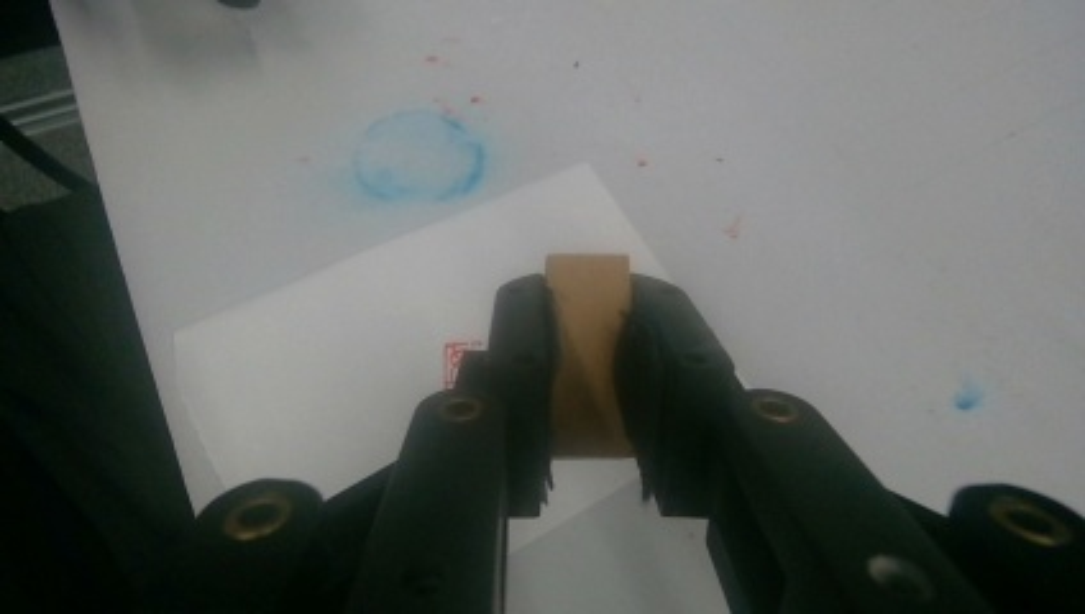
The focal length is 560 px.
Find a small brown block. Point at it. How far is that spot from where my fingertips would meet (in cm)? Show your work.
Where the fingertips would meet: at (585, 339), depth ≈ 11.2 cm
Small brown block: at (587, 290), depth ≈ 10.6 cm
Forward = object depth − fingertip depth = 10.6 − 11.2 = -0.6 cm
Right of the fingertips ≈ 0.0 cm
Down from the fingertips ≈ -1.0 cm
Distance = √(forward² + right² + down²) = √((-0.6)² + 0.0² + (-1.0)²) = 1.2 cm
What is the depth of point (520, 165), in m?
0.212
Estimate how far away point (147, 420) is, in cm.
18.5
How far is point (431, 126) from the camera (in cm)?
21.7
